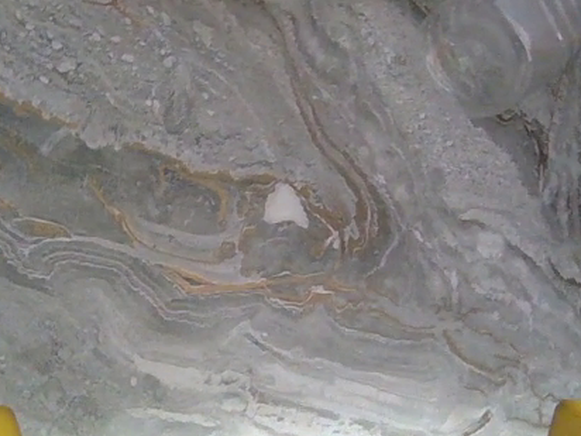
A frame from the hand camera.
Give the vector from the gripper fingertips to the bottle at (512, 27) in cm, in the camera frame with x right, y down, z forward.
(10.9, -12.7, 16.0)
